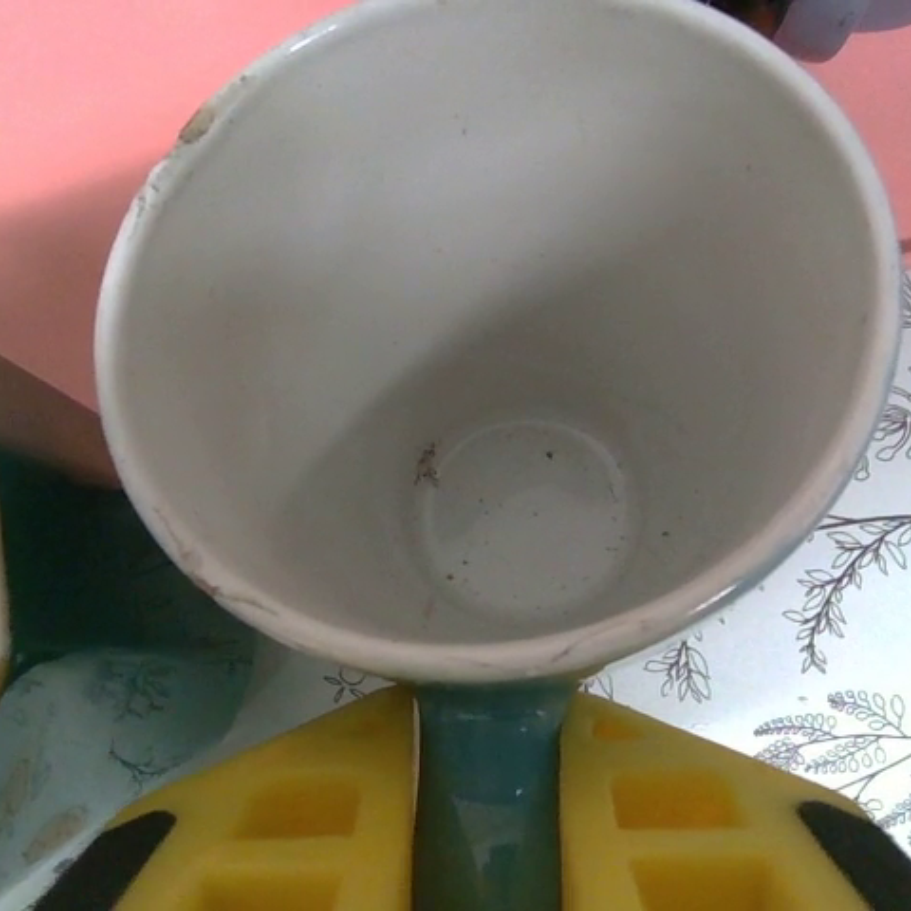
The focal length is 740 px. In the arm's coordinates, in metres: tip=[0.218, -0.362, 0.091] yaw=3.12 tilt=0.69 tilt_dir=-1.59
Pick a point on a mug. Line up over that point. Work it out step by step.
Mug: at (503, 378)
Spot straight below the gripper: (485, 727)
Offset right in the picture ~ 0.005 m
Offset up in the picture ~ 0.061 m
Picture right, in the arm's axes = (cos(yaw), sin(yaw)) = (cos(3.12), sin(3.12)) = (-1.000, 0.022)
Picture up, in the arm's axes = (-sin(yaw), cos(yaw)) = (-0.022, -1.000)
Move = offset right * picture right + offset up * picture up = 0.005 * (-1.000, 0.022) + 0.061 * (-0.022, -1.000) = (-0.006, -0.061) m
New position = tip + move = (0.218, -0.362) + (-0.006, -0.061) = (0.212, -0.423) m
Length of the move = sqrt((-0.006)**2 + (-0.061)**2) = 0.061 m
Lined up before moving (within 0.02 m)? 0.061 >= 0.02, so no
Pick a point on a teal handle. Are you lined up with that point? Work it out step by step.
Teal handle: at (490, 760)
Spot straight below the gripper: (485, 727)
Offset right in the picture ~ 0.001 m
Offset up in the picture ~ -0.001 m
Picture right, in the arm's axes = (cos(yaw), sin(yaw)) = (cos(3.12), sin(3.12)) = (-1.000, 0.022)
Picture up, in the arm's axes = (-sin(yaw), cos(yaw)) = (-0.022, -1.000)
Move = offset right * picture right + offset up * picture up = 0.001 * (-1.000, 0.022) + (-0.001) * (-0.022, -1.000) = (-0.001, 0.001) m
New position = tip + move = (0.218, -0.362) + (-0.001, 0.001) = (0.217, -0.361) m
Length of the move = sqrt((-0.001)**2 + 0.001**2) = 0.001 m
Lined up (within 0.02 m)? 0.001 < 0.02, so yes
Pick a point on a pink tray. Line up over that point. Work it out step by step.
Pink tray: at (12, 154)
Spot straight below the gripper: (485, 727)
Offset right in the picture ~ -0.126 m
Offset up in the picture ~ 0.138 m
Picture right, in the arm's axes = (cos(yaw), sin(yaw)) = (cos(3.12), sin(3.12)) = (-1.000, 0.022)
Picture up, in the arm's axes = (-sin(yaw), cos(yaw)) = (-0.022, -1.000)
Move = offset right * picture right + offset up * picture up = -0.126 * (-1.000, 0.022) + 0.138 * (-0.022, -1.000) = (0.123, -0.141) m
New position = tip + move = (0.218, -0.362) + (0.123, -0.141) = (0.341, -0.503) m
Length of the move = sqrt(0.123**2 + (-0.141)**2) = 0.187 m
Lined up before moving (within 0.02 m)? 0.187 >= 0.02, so no
